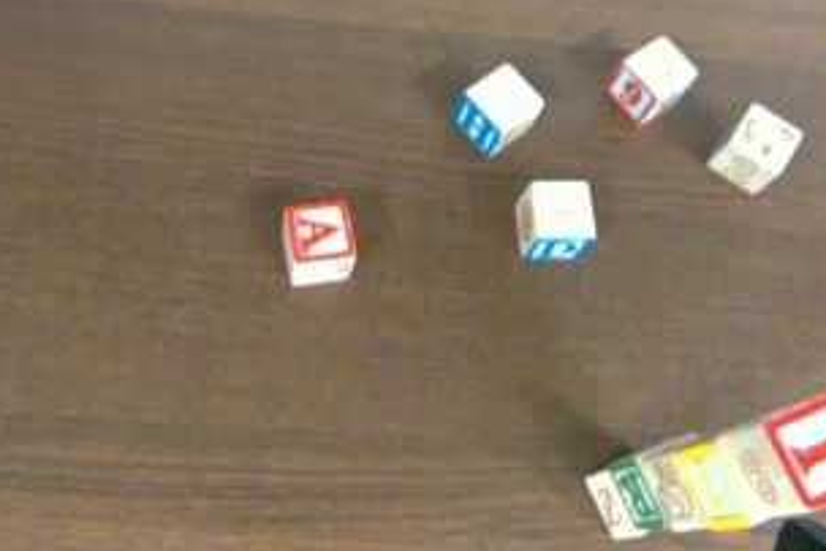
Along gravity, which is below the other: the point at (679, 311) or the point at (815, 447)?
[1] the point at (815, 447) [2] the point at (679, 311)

[2] the point at (679, 311)

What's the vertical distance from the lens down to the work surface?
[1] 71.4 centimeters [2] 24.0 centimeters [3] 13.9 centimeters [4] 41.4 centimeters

[4] 41.4 centimeters

